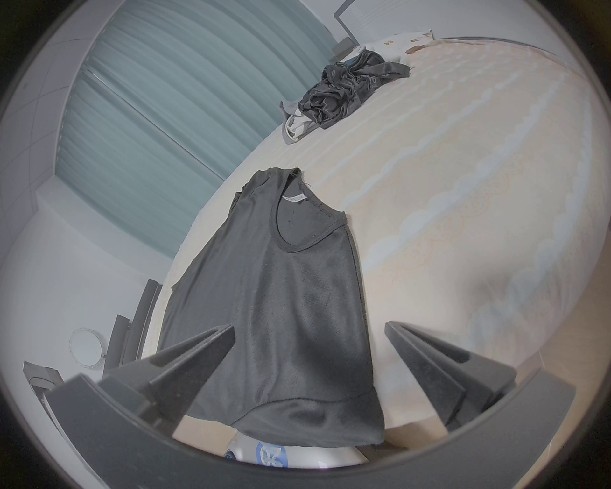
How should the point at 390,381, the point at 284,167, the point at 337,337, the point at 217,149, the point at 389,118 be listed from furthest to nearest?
the point at 217,149 > the point at 284,167 > the point at 389,118 > the point at 337,337 > the point at 390,381

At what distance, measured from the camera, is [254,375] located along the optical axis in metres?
0.123

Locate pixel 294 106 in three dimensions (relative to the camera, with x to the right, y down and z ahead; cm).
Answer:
(-3.1, -39.5, 38.8)

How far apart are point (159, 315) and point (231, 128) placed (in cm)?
155.3

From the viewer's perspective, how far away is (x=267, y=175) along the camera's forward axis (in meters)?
0.387

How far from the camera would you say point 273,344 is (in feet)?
0.416

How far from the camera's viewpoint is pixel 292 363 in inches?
4.25

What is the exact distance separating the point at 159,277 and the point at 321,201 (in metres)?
2.764

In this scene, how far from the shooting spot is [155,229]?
1.747 meters

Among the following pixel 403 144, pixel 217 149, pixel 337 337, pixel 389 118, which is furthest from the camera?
pixel 217 149

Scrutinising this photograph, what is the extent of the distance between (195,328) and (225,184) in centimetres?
107.9

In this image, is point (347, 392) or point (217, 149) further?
point (217, 149)

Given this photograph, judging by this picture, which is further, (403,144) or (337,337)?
(403,144)

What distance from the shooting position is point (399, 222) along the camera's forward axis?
117mm

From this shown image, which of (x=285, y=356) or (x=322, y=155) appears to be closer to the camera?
(x=285, y=356)

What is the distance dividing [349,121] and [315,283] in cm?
33.5

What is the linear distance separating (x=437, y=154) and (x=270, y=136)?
1.171 m

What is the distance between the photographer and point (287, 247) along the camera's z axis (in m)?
0.187

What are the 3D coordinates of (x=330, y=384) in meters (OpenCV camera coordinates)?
(0.016, 0.088, 0.084)

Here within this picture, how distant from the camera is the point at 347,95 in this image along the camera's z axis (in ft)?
0.951

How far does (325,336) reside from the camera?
0.105 metres

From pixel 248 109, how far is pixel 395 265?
1714mm

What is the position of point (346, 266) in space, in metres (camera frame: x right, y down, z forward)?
(0.032, 0.017, 0.126)
